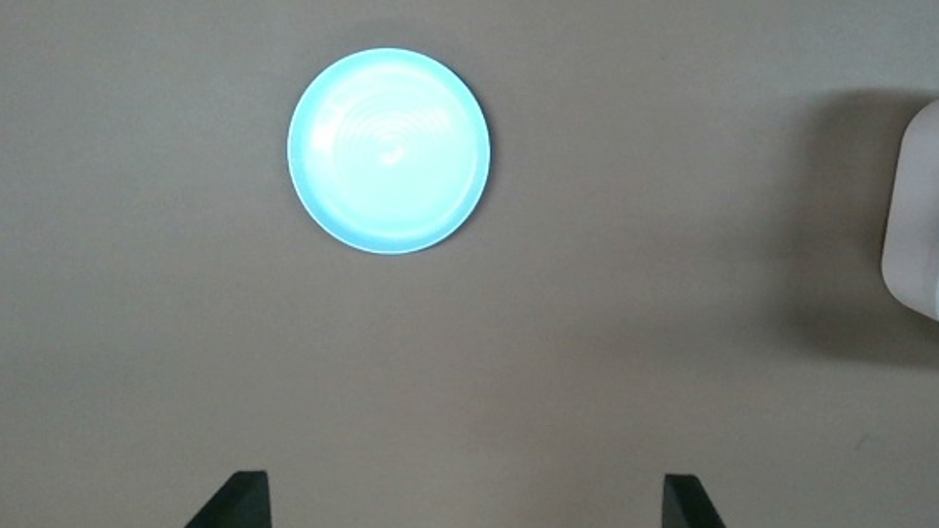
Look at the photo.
<question>I'm curious how wide the blue plate is.
(A) 9 centimetres
(B) 18 centimetres</question>
<answer>(B) 18 centimetres</answer>
<question>Let me know the depth of the blue plate.
(A) 29 centimetres
(B) 271 centimetres
(C) 129 centimetres
(D) 61 centimetres</question>
<answer>(D) 61 centimetres</answer>
